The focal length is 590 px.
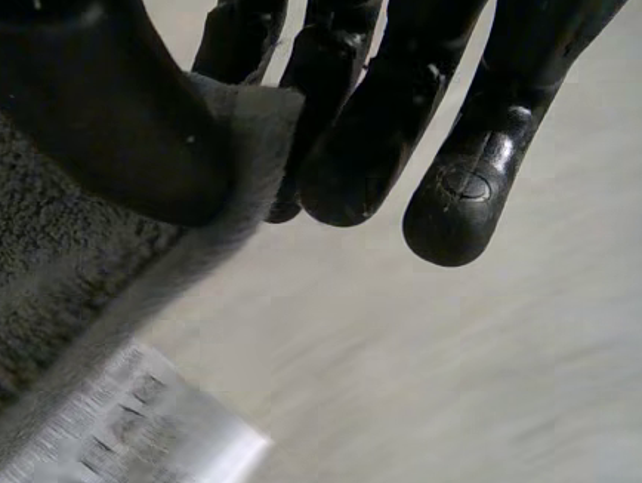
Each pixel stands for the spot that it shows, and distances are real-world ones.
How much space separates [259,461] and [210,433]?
0.053 m

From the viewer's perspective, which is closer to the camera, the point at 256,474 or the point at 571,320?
the point at 256,474

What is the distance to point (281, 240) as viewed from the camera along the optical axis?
0.625 m

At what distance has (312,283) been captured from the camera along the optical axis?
61.6 cm

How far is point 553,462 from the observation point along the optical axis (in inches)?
24.62

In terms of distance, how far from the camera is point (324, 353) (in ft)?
1.940

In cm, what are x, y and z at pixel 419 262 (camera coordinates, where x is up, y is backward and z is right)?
(-2.5, -67.1, 11.0)

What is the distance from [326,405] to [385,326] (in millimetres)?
108

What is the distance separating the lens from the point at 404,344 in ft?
2.045

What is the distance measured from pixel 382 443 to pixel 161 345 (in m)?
0.236

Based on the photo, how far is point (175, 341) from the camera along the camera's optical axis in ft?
1.797

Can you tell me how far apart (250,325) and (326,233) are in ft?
0.452

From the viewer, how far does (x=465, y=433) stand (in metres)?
0.606

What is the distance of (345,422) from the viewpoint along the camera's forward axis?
0.569m

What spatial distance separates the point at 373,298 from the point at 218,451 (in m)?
0.228

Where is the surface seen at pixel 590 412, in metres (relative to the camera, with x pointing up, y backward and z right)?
(-0.190, -0.663, 0.297)

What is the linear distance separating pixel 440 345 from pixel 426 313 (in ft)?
0.123

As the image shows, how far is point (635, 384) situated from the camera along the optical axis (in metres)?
0.696

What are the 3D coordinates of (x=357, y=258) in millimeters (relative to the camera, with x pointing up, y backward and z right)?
(-19, -645, 39)
